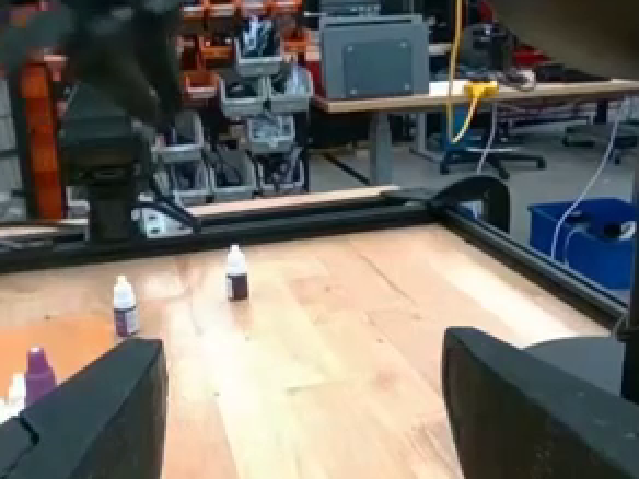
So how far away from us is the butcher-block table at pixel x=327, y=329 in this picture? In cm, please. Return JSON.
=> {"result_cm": 56.8}
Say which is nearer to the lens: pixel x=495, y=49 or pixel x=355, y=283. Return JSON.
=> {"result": "pixel x=355, y=283"}
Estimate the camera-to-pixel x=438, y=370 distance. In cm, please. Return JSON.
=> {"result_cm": 50.4}
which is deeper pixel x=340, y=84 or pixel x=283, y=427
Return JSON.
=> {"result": "pixel x=340, y=84"}
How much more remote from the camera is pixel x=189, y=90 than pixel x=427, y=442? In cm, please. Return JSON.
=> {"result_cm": 179.4}
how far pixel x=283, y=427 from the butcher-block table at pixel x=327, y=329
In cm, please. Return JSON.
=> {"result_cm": 14.3}
